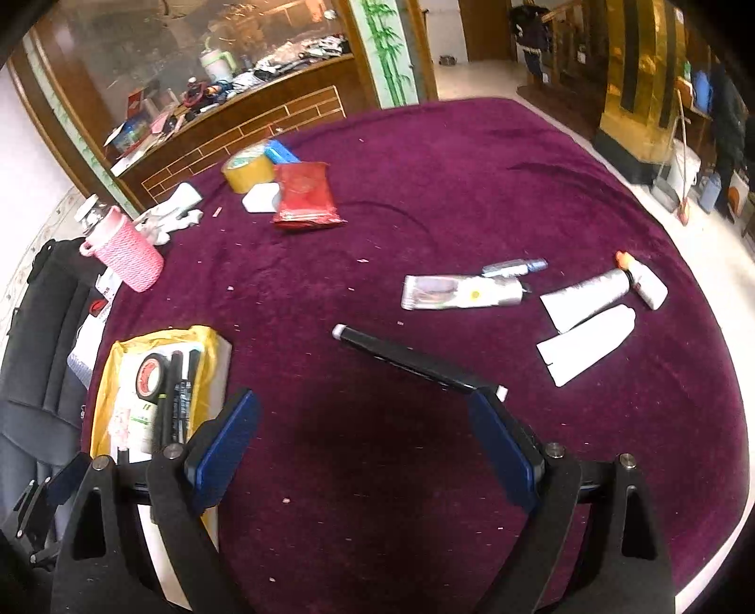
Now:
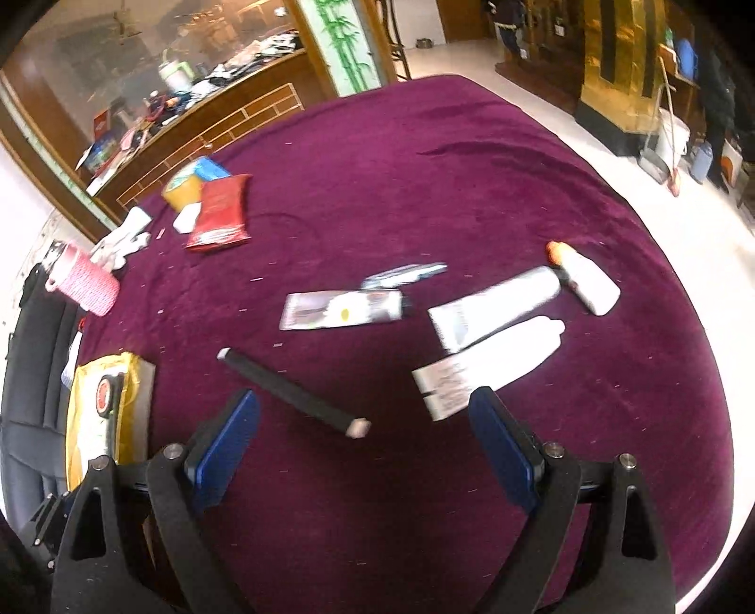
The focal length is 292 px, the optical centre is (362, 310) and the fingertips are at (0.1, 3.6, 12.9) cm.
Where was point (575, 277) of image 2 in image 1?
[638, 280]
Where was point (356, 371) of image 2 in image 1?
[488, 346]
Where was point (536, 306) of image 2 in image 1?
[615, 299]
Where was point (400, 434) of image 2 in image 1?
[534, 397]
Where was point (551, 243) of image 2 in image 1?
[618, 253]
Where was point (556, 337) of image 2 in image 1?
[631, 322]
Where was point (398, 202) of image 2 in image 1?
[491, 207]
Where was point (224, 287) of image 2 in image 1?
[321, 266]
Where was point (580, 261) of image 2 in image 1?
[641, 267]
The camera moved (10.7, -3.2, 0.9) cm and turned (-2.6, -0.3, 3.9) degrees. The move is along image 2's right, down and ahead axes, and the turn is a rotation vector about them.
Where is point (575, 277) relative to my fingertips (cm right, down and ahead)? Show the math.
In image 1: (638, 280)
Lens distortion: too large to triangulate
Depth ≈ 17.4 cm
Right of the camera ≈ 15.9 cm
Down from the camera ≈ -2.4 cm
From the fingertips = (right, down, depth) − fingertips = (15.9, -2.4, 17.4) − (0.1, 3.6, 12.9) = (15.8, -6.0, 4.5) cm
Would the fingertips close on that exact spot? no
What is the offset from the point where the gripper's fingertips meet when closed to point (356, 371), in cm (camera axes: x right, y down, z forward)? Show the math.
In image 1: (488, 346)
Lens distortion: small
Without the rotation = (488, 346) rotated by (2.6, 0.3, -3.9) degrees = (491, 324)
Shift in x = 491 − 356 = 135 px
Pixels from centre = 491 − 362 = 129 px
Depth = (focal length × move right − pixels from centre × move ahead) ÷ shift = (292 × 10.7 − 129 × 0.9) ÷ 135 = (3124.4 − 116.1) ÷ 135 = 3008.3 ÷ 135 = 22.3 cm
Right of the camera = (x − centre x) × depth ÷ focal length = (356 − 362) × 22.3 ÷ 292 = -0.5 cm
Down from the camera = (y − centre y) × depth ÷ focal length = (371 − 310) × 22.3 ÷ 292 = 4.7 cm
From the fingertips = (right, down, depth) − fingertips = (-0.5, 4.7, 22.3) − (0.1, 3.6, 12.9) = (-0.6, 1.1, 9.4) cm
Would the fingertips close on that exact spot? no
